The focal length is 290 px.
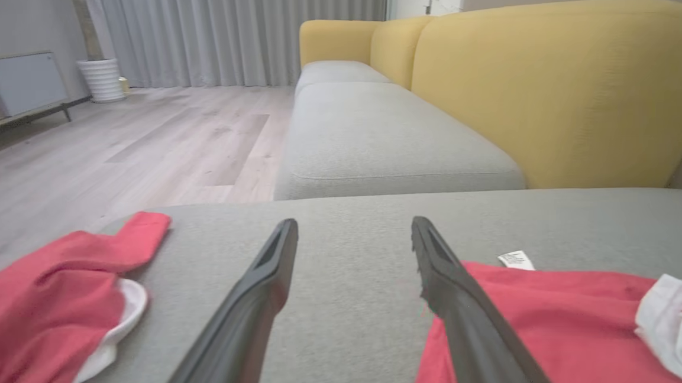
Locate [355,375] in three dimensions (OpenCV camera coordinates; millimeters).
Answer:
(10, 130, 197)

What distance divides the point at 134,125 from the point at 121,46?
6.394 feet

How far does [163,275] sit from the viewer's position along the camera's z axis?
293mm

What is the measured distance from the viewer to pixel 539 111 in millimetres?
639

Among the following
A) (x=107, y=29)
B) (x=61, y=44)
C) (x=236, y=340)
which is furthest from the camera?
(x=107, y=29)

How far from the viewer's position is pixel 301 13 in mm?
3286

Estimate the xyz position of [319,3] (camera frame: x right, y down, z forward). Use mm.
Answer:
(-235, -2094, 3253)

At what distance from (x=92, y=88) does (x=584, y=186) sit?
12.084 ft

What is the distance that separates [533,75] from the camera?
0.66 m

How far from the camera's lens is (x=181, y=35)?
3299 mm

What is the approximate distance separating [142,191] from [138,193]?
0.070ft

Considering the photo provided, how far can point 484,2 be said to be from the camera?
4.561 ft

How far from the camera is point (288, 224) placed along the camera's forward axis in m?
0.10

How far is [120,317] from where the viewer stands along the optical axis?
224 mm

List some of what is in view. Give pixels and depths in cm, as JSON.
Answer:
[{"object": "garment", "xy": [566, 325], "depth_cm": 20.5}]

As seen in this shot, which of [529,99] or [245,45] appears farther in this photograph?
[245,45]

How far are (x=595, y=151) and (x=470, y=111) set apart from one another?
433mm

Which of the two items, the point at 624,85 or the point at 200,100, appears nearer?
the point at 624,85
